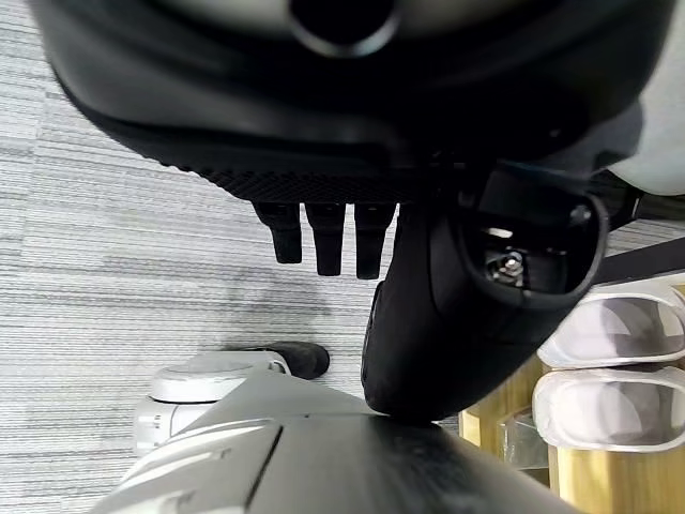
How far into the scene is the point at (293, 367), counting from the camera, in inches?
20.3 inches
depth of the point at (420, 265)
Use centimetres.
5.8 centimetres
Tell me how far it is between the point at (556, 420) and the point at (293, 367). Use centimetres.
35.6 centimetres
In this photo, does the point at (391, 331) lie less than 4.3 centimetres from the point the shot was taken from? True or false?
false
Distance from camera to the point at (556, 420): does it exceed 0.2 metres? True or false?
true
